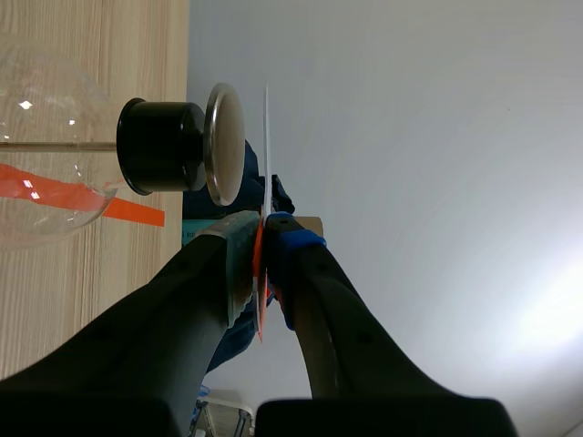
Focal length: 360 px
(1) What's the distance to the spot at column 449, row 92 from the camera position (inches)? Digits only.
Solution: 36.9
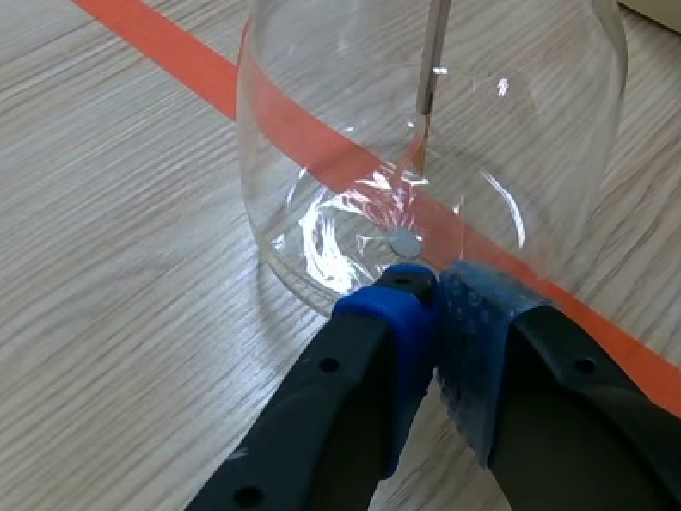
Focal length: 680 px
(2) What's the distance to the spot at column 614, row 374 from the camera position (inches)? Digits only.
Solution: 3.4
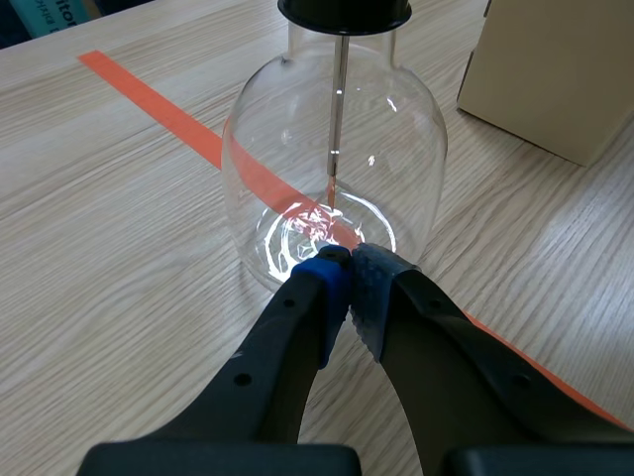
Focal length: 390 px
(3) What's the distance to the spot at column 139, row 200 from the camera position (inches)? Digits only.
Solution: 8.8
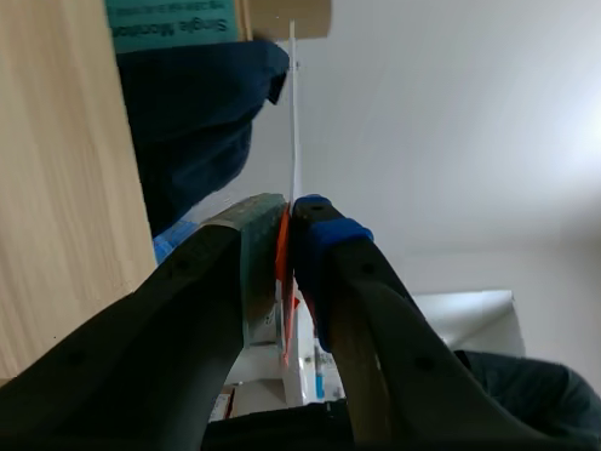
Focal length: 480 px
(4) What's the distance to the spot at column 488, row 4 from the camera position (inches)? Digits only.
Solution: 40.1
